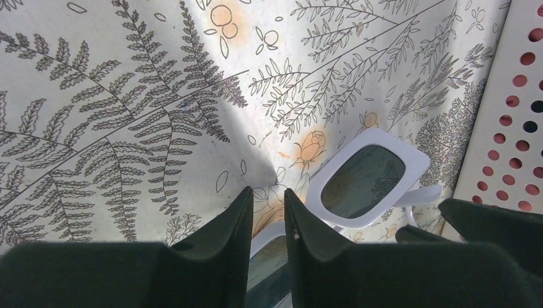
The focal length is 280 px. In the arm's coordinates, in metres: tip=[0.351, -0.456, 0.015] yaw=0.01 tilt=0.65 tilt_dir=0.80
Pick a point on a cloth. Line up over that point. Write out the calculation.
Cloth: pixel (178, 102)
Spot straight below the gripper: (263, 185)
Gap right in the picture ≈ -0.039 m
Gap up in the picture ≈ 0.051 m
Picture right, in the arm's axes = (cos(yaw), sin(yaw)) = (cos(0.01), sin(0.01)) = (1.000, 0.010)
Picture up, in the arm's axes = (-sin(yaw), cos(yaw)) = (-0.010, 1.000)
Move = gap right × picture right + gap up × picture up = -0.039 × (1.000, 0.010) + 0.051 × (-0.010, 1.000) = (-0.040, 0.051) m
Target = tip + move = (0.351, -0.456) + (-0.040, 0.051) = (0.311, -0.405) m
Distance to move = √((-0.040)² + 0.051²) = 0.065 m
Lined up before moving (within 0.02 m)? 0.065 ≥ 0.02, so no
